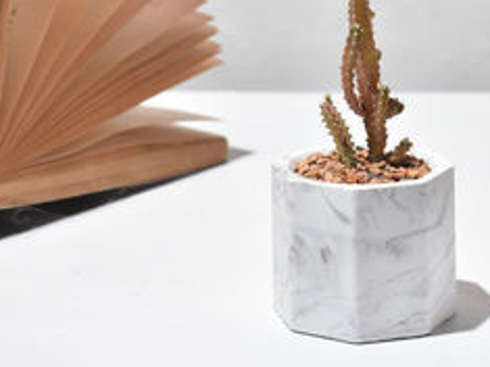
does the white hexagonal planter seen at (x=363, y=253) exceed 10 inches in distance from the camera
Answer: Yes
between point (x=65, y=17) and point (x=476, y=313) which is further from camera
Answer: I'd go with point (x=65, y=17).
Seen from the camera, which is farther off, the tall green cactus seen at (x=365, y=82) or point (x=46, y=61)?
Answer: The farther one is point (x=46, y=61).
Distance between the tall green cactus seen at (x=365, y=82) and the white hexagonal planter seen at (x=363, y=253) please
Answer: Just about 3.1 inches.
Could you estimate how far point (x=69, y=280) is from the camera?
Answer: Point (x=69, y=280) sits about 29.4 inches away.
